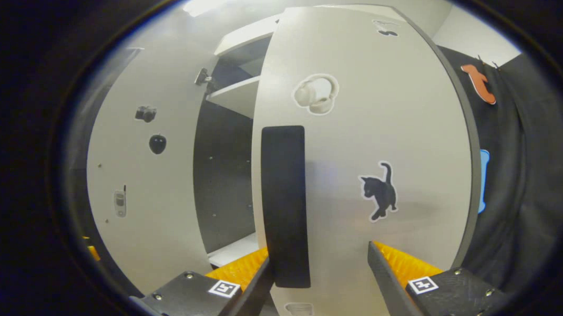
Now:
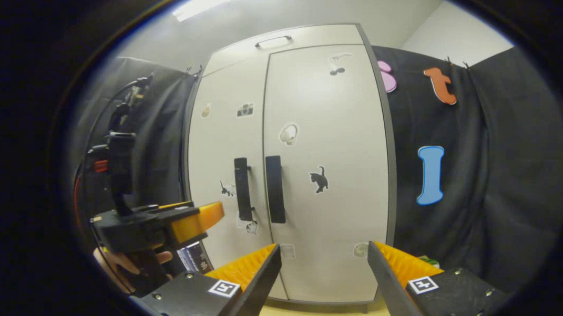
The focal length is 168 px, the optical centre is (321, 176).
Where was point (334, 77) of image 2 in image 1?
[384, 37]
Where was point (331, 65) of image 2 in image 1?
[379, 27]
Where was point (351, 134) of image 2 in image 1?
[427, 112]
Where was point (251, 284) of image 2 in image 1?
on the gripper
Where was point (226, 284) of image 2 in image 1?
on the gripper
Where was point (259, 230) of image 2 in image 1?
hidden
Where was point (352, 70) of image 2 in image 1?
[407, 36]
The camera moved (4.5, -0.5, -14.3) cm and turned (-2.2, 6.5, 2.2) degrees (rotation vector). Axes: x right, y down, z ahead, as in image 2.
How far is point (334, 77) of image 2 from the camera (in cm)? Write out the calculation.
Match in image 1: (384, 37)
Lens distortion: too large to triangulate
Depth: about 29.9 cm
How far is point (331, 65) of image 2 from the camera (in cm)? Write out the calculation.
Match in image 1: (379, 27)
Lens distortion: too large to triangulate
Depth: about 29.7 cm
